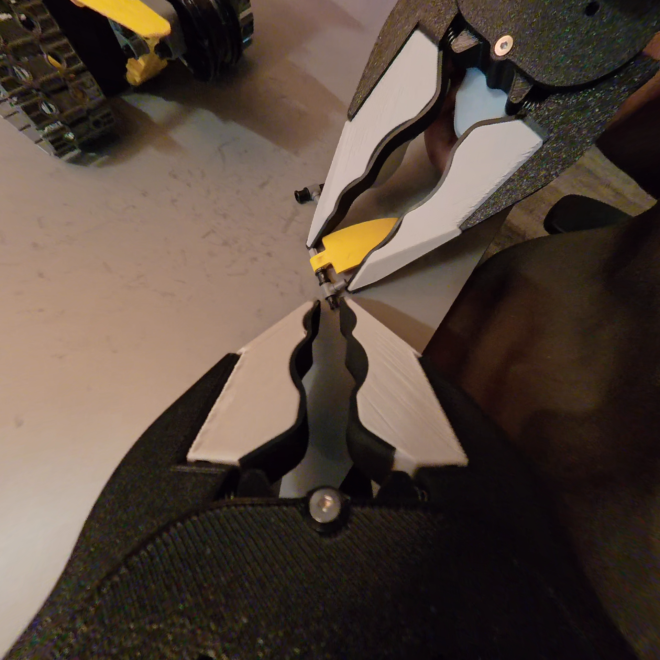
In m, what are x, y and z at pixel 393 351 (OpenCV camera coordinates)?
(0.022, 0.007, 0.098)

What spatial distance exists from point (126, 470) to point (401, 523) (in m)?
0.060

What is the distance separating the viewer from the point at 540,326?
0.167m

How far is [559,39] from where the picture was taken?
0.316ft

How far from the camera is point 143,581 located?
0.140ft

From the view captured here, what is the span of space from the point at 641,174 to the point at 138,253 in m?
0.339

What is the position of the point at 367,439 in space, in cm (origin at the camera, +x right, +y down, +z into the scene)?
(0.9, 2.7, 6.9)

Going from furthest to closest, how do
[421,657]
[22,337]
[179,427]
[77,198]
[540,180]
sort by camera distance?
[77,198] > [22,337] > [540,180] > [179,427] > [421,657]

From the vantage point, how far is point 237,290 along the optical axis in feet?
0.513

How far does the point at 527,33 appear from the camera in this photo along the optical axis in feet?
0.325

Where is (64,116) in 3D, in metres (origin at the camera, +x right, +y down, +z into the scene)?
(-0.133, -0.107, 0.138)

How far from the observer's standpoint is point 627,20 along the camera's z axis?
0.292ft

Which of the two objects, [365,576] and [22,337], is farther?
[22,337]

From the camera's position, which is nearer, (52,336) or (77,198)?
(52,336)

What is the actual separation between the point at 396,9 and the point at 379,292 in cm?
12.3

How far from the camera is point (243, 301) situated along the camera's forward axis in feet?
0.509

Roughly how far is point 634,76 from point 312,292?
148mm

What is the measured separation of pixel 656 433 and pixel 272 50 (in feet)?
1.067

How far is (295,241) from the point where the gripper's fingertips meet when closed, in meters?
0.049

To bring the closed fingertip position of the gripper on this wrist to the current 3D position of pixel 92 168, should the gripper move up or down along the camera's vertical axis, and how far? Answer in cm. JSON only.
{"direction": "up", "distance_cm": 8.1}

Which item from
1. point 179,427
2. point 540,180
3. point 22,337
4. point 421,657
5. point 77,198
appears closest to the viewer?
point 421,657

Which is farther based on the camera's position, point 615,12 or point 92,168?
point 92,168

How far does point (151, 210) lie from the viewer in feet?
0.531

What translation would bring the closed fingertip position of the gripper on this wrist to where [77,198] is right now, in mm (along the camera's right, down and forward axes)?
(-143, -60, 4)

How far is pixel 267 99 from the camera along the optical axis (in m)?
0.200

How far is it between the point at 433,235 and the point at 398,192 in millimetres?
82

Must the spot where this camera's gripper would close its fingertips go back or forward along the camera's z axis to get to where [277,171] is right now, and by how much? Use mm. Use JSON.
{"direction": "forward", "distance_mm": 31}
